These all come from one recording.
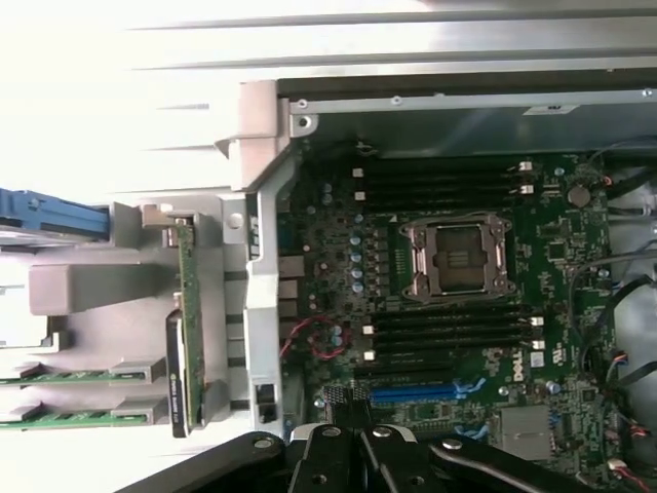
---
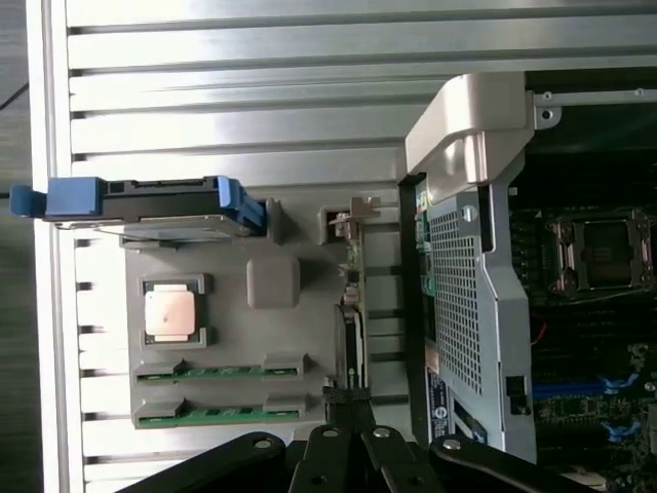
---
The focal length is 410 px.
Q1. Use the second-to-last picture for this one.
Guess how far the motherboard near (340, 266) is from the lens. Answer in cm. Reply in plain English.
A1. I'd estimate 35.9 cm.

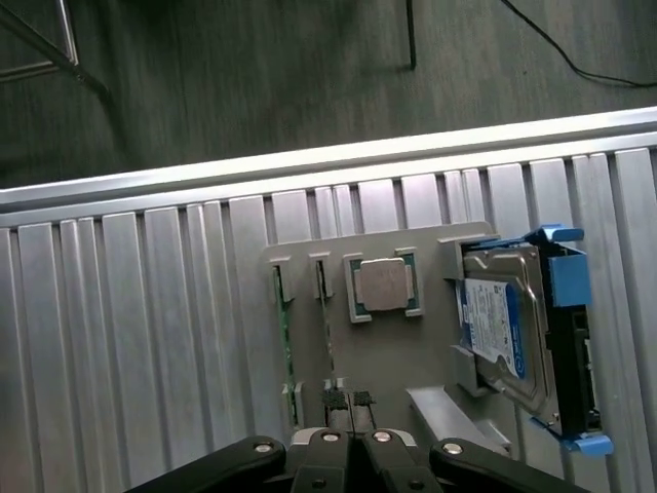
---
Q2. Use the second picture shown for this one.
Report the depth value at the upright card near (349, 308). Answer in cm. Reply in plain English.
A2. Around 31.0 cm.

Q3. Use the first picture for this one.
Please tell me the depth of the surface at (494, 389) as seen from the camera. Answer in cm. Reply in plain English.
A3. Looks like 36.1 cm.

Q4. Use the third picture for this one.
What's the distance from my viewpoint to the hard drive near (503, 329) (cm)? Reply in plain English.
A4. Its depth is about 26.3 cm.

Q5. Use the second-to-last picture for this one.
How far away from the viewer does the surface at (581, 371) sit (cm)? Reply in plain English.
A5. It's about 35.6 cm away.

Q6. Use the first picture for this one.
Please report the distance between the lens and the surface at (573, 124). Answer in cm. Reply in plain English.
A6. 28.8 cm.

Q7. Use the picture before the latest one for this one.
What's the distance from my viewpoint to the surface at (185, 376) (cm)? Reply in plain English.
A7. 34.5 cm or so.

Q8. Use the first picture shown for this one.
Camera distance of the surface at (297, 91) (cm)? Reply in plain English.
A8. 21.2 cm.

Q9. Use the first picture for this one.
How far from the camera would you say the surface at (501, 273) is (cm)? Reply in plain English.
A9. About 35.9 cm from the camera.

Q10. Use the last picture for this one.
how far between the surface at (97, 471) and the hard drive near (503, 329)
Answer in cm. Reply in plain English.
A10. Close to 37.3 cm.

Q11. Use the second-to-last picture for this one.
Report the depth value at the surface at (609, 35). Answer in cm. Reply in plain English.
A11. 38.6 cm, roughly.

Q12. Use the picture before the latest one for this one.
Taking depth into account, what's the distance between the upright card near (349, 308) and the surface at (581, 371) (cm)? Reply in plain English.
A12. My estimate is 22.4 cm.

